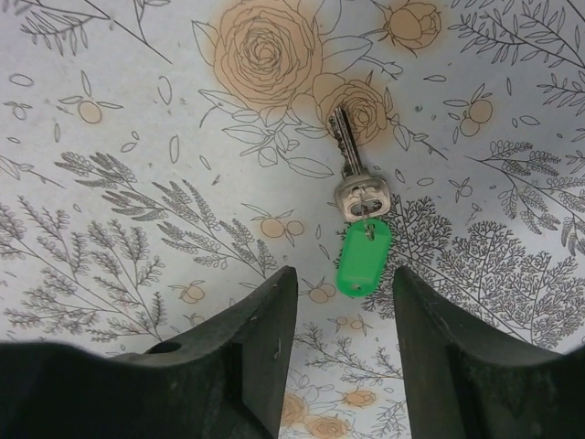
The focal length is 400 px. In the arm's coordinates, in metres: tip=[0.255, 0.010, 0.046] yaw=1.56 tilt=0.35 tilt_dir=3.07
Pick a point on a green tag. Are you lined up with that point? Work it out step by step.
Green tag: pixel (366, 251)
Going straight down, the gripper lands at: (343, 218)
Offset right in the image ≈ 0.010 m
Offset up in the image ≈ -0.018 m
Image right, in the arm's axes = (cos(yaw), sin(yaw)) = (cos(1.56), sin(1.56)) = (0.011, 1.000)
Image up, in the arm's axes = (-sin(yaw), cos(yaw)) = (-1.000, 0.011)
Move = offset right · image right + offset up · image up = 0.010 · (0.011, 1.000) + (-0.018) · (-1.000, 0.011) = (0.018, 0.010) m
New position = tip + move = (0.255, 0.010) + (0.018, 0.010) = (0.273, 0.020) m
Length of the move = √(0.018² + 0.010²) = 0.021 m
Lined up (within 0.02 m)? 0.021 ≥ 0.02, so no
